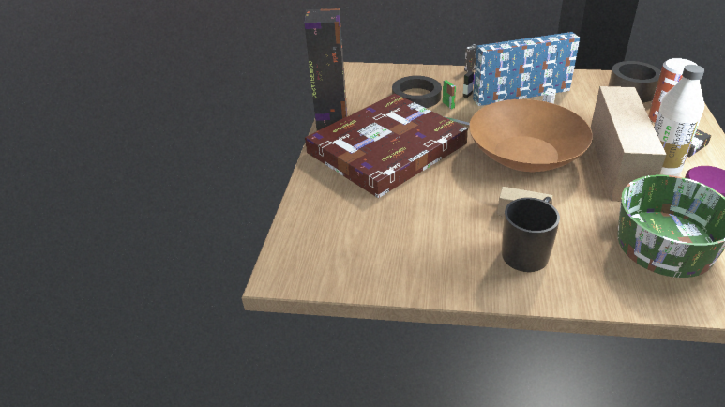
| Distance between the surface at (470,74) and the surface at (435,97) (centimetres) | 8.9 |
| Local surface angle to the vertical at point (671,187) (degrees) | 7 |
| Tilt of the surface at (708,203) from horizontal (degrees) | 83 |
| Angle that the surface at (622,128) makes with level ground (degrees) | 1 |
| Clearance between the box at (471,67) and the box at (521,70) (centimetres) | 12.1 |
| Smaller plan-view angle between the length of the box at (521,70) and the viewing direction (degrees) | 78 |
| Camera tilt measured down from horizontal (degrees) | 39 |
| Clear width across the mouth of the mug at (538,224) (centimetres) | 7.0 |
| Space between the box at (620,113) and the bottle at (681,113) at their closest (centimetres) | 0.9 |
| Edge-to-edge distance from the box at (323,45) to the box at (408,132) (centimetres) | 0.7 |
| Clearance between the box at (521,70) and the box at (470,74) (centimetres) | 1.3 |
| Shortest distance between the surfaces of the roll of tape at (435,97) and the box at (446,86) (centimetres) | 0.7 |
